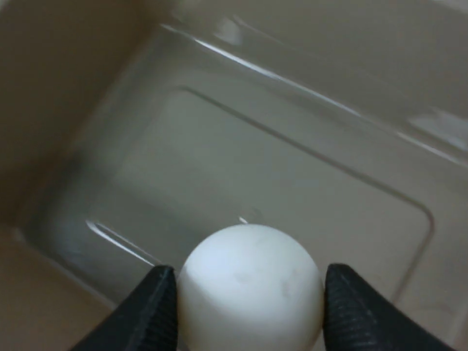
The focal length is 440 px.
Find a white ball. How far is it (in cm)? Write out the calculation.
Location: (250, 284)
Opposite edges: (177, 287), (322, 287)
Apparent size = 322 - 177 = 145 px
True size: about 3.7 cm
Distance = focal length * true size / apparent size = 440 * 3.7 / 145 = 11.2 cm
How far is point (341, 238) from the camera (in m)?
0.24
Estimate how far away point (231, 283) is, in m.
0.10
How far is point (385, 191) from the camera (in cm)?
24.1
